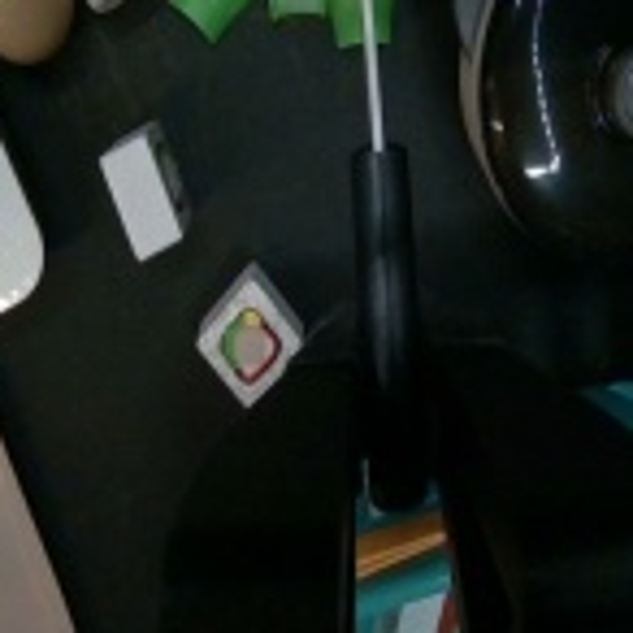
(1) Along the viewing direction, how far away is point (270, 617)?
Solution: 0.074 m.
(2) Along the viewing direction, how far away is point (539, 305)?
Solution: 0.341 m.
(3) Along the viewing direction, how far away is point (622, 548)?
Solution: 0.072 m.
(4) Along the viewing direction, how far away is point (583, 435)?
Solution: 0.086 m.
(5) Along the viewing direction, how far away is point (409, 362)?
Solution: 0.120 m.
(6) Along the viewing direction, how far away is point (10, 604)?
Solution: 0.366 m.
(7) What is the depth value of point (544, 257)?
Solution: 0.335 m.
